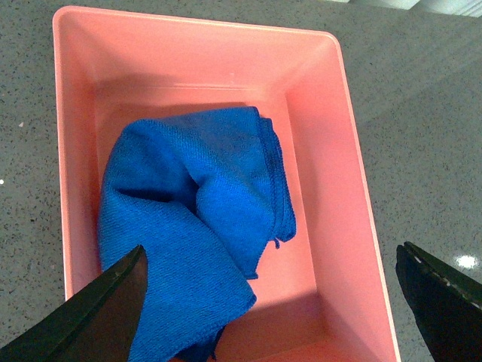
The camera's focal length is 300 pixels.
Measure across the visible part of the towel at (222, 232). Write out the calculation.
True size ~ 19.6 cm
Endpoints: (99, 250), (295, 223)
Apparent size = sqrt((295 - 99)**2 + (250 - 223)**2) = 198 px
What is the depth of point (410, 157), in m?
0.452
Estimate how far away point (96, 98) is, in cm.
30.9
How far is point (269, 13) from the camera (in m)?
0.427
